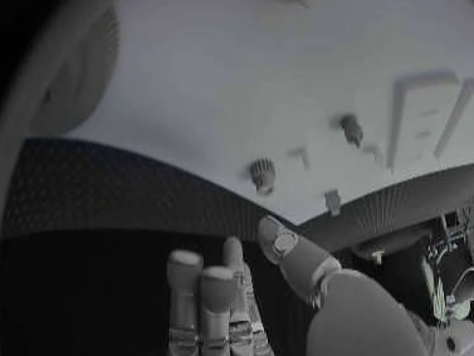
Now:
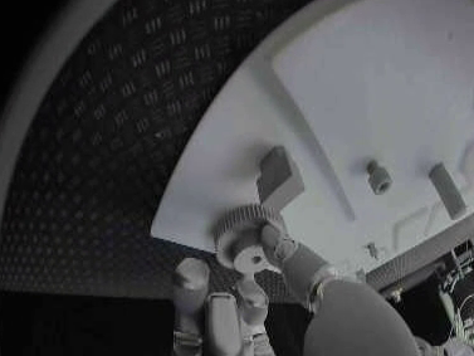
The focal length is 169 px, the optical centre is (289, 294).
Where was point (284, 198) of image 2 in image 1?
moved
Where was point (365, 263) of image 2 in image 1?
[340, 176]
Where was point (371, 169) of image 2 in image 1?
moved
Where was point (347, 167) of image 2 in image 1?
moved
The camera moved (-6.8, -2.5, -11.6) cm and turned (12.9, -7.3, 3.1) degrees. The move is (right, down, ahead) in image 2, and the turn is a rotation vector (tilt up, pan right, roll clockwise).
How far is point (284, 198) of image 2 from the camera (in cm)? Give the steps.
Match in image 1: it moved, so can't triangulate
Depth by eye ~ 7.8 cm
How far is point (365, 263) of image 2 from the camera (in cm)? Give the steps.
Match in image 1: (340, 176)
Lens distortion: too large to triangulate
Depth by eye ~ 30.4 cm
